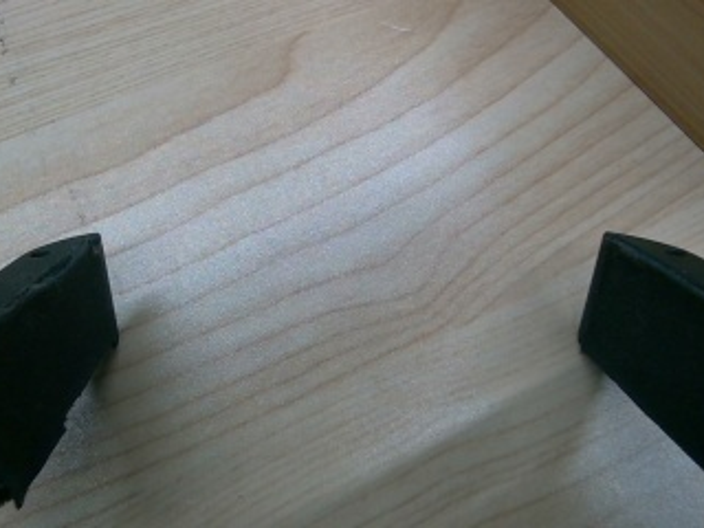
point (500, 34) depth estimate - 5.3 inches
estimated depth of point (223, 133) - 4.5 inches
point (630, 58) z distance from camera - 5.1 inches
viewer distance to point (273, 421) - 3.5 inches
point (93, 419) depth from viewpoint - 3.4 inches
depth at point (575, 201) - 4.6 inches
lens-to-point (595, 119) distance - 5.0 inches
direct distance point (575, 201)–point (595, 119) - 1.0 inches
